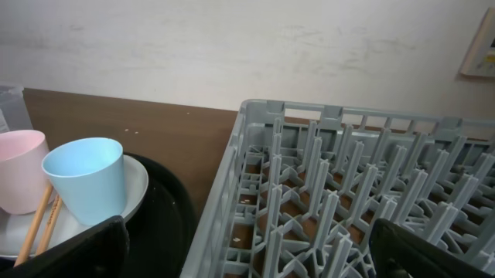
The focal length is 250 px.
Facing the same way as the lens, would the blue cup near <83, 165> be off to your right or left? left
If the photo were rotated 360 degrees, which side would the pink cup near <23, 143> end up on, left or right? left
